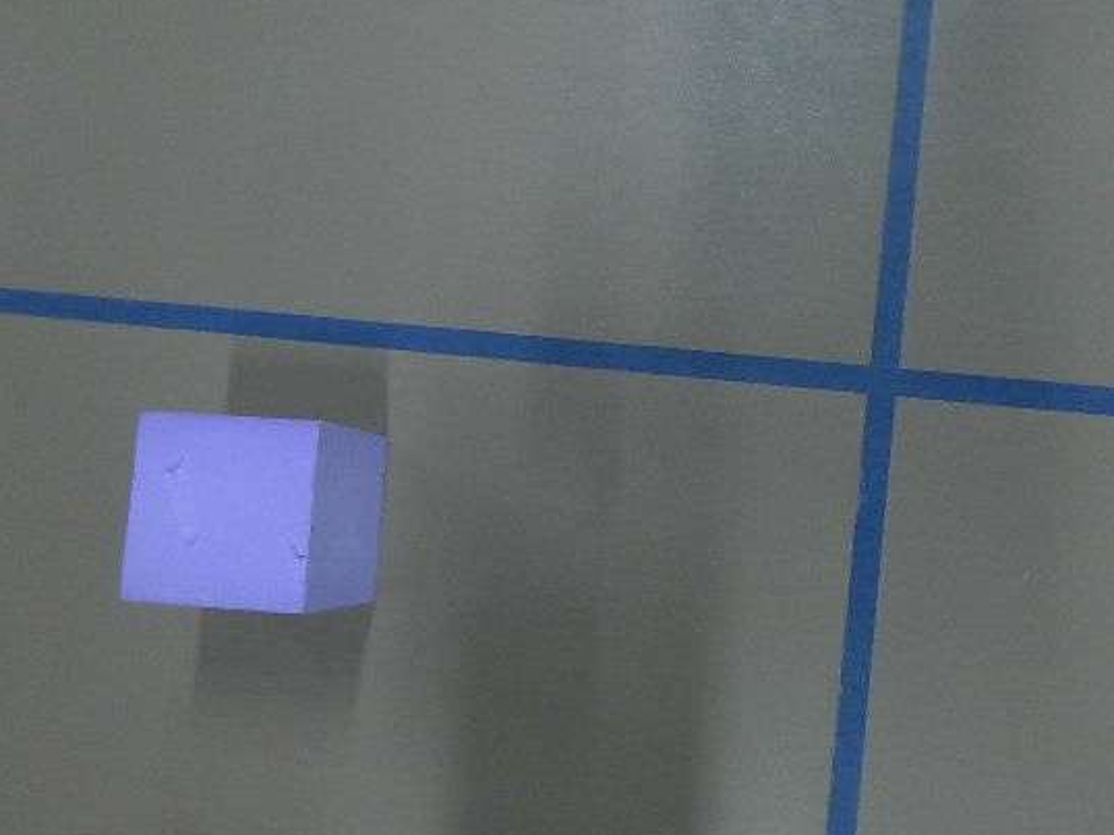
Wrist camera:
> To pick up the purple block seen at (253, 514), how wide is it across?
8.3 cm
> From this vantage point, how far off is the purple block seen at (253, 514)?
30.2 cm
